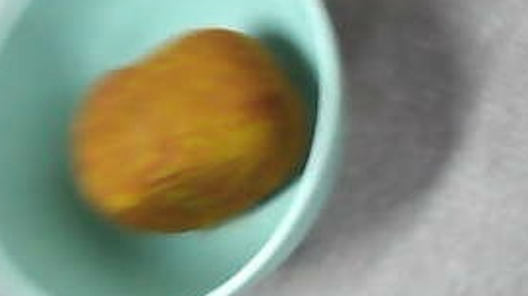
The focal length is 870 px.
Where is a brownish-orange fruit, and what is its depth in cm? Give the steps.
Location: (186, 134)
Edge pixels: (80, 190), (291, 85)
Apparent size = √((291 - 80)² + (190 - 85)²) = 236 px
True size ≈ 7.0 cm
Depth = focal length × true size / apparent size = 870 × 7.0 / 236 = 25.8 cm
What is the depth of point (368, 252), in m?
0.263
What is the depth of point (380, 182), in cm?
26.6
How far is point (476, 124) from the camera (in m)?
0.258
